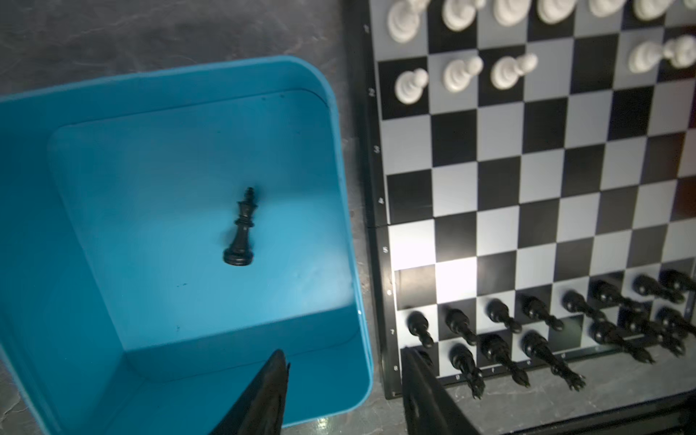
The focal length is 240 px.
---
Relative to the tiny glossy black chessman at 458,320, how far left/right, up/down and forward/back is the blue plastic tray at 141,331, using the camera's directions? left: 23.9 cm, down: 0.8 cm, forward: 0.2 cm
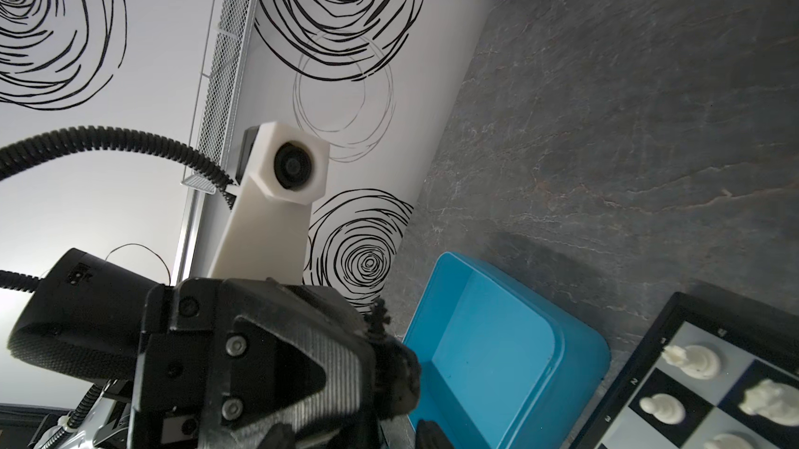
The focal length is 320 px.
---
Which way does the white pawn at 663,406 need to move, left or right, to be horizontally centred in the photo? left
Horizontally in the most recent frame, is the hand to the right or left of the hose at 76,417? right
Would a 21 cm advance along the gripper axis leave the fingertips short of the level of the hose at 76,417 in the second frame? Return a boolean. false
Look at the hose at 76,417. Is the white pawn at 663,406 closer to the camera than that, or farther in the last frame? closer
